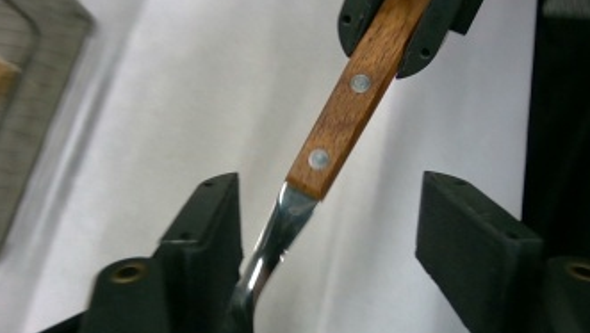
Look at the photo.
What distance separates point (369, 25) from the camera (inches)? Point (369, 25) sits about 4.8 in away.
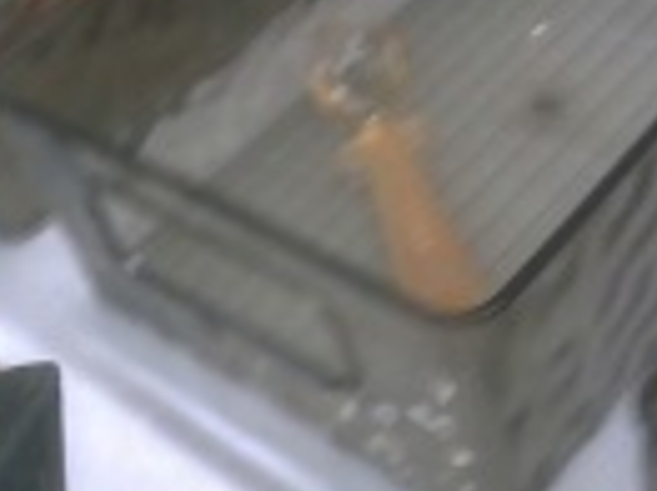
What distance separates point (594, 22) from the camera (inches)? Point (594, 22) sits about 14.3 in away.
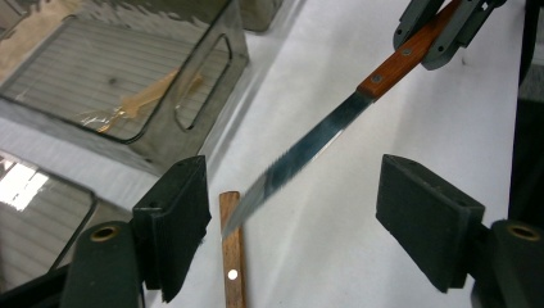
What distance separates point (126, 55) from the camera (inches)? Point (126, 55) sits about 12.1 in away.
